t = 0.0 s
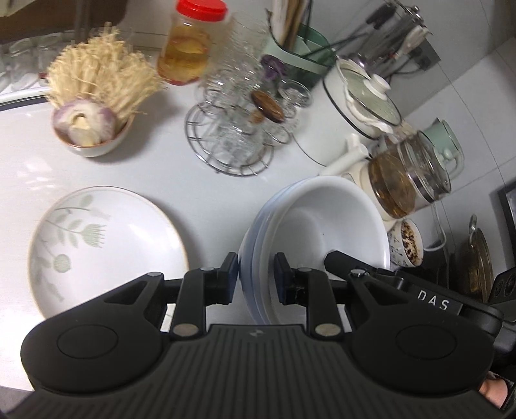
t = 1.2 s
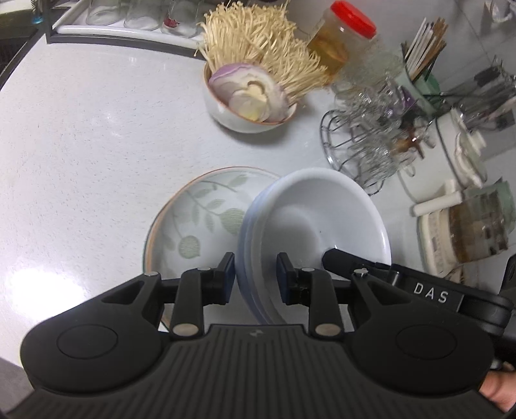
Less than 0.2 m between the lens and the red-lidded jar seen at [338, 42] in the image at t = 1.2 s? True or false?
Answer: False
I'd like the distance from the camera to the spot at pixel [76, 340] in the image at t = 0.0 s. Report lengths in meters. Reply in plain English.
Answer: It's about 0.044 m away.
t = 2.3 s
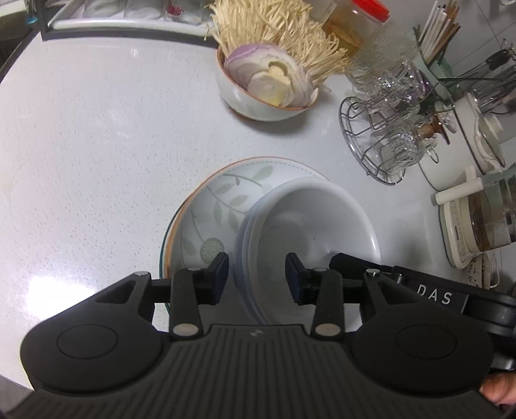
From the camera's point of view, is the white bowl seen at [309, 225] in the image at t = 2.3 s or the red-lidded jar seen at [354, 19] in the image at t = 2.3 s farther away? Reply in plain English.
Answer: The red-lidded jar is the more distant one.
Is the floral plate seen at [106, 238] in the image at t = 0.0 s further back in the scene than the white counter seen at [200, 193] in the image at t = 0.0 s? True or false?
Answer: False
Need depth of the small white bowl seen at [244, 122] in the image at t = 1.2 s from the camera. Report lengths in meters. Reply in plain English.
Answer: 0.240 m.
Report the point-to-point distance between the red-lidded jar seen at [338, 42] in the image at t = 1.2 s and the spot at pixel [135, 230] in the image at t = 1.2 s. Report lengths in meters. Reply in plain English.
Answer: About 0.415 m, straight-line.
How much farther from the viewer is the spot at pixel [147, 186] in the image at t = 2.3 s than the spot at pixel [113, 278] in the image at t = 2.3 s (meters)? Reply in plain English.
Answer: Something like 0.035 m.
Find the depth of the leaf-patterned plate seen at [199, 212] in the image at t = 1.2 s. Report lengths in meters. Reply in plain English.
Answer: The depth is 0.221 m.
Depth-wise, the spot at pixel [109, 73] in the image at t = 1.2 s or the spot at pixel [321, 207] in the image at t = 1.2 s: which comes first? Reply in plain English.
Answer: The spot at pixel [321, 207] in the image at t = 1.2 s is nearer.
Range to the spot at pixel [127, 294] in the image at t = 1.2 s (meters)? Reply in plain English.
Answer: Looks like 0.078 m.
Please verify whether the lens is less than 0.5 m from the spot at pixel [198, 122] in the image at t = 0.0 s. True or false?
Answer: True
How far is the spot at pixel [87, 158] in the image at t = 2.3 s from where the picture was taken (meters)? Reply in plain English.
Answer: Approximately 0.186 m.
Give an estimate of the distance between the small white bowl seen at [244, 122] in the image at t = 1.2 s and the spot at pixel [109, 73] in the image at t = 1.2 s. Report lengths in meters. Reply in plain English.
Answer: Roughly 0.203 m.
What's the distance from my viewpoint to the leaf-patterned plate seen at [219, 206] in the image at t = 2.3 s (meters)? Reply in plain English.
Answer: That's 0.192 m.
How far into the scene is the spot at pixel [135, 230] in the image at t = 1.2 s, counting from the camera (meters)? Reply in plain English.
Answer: It's about 0.217 m away.
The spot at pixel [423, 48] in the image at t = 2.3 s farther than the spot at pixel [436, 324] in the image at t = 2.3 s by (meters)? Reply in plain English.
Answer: 0.248 m behind.
